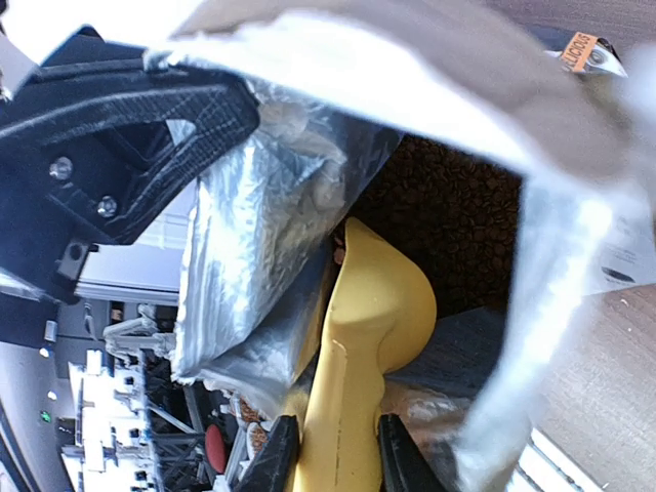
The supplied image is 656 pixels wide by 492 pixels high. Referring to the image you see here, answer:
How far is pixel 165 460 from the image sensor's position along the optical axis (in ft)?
8.36

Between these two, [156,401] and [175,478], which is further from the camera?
[156,401]

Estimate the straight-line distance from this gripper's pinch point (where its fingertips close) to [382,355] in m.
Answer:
0.04

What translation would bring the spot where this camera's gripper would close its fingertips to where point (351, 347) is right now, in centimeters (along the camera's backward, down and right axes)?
(-2.4, -1.9, 0.4)

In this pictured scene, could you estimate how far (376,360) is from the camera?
0.12 meters

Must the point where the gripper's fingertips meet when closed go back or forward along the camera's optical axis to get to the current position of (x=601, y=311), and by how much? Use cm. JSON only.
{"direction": "forward", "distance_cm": 13.0}

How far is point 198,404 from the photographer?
10.958 ft

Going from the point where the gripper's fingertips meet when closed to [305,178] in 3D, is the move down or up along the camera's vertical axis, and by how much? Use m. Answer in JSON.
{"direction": "up", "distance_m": 0.072}

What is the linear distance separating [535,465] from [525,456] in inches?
0.57

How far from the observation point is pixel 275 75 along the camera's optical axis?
6.8 cm

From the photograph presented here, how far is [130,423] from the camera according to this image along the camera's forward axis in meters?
2.73

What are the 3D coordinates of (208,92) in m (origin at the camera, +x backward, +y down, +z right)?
(-0.064, -0.031, -0.026)

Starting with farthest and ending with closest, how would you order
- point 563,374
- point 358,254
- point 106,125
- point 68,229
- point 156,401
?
point 156,401
point 563,374
point 358,254
point 68,229
point 106,125

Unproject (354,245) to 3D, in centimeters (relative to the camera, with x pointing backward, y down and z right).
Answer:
(-16.0, 0.1, 1.0)

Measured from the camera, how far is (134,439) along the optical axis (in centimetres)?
259.5

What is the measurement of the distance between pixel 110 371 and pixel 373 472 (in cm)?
424.0

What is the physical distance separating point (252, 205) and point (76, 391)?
408.7cm

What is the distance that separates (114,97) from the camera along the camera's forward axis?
0.06m

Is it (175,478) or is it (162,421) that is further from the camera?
(162,421)

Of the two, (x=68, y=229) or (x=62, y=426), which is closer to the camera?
(x=68, y=229)

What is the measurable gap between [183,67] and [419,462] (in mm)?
100

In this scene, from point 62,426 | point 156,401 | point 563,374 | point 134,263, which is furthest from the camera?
point 156,401

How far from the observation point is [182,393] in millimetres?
3451

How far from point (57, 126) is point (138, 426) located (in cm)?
374.6

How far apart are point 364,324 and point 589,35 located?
342 millimetres

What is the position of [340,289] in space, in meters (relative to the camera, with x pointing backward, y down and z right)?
(-0.137, 0.018, 0.003)

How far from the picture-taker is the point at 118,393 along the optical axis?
2.99 metres
